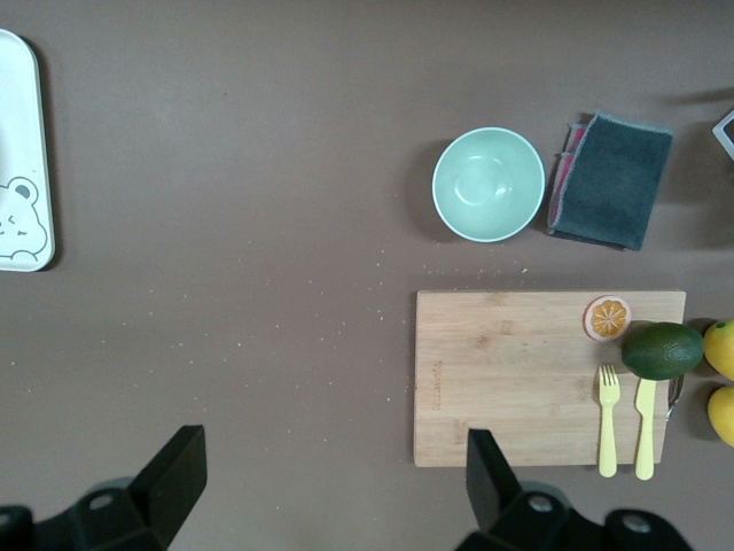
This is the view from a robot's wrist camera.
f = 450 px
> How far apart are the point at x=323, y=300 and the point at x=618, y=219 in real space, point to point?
36.1cm.
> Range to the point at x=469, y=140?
47.5cm.
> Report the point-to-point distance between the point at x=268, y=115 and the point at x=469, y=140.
22.7cm.
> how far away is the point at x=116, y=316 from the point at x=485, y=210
47.2cm.
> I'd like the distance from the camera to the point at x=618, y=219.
51.3cm.
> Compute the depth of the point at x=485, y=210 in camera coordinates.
51.2cm.
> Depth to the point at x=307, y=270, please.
54.3cm.
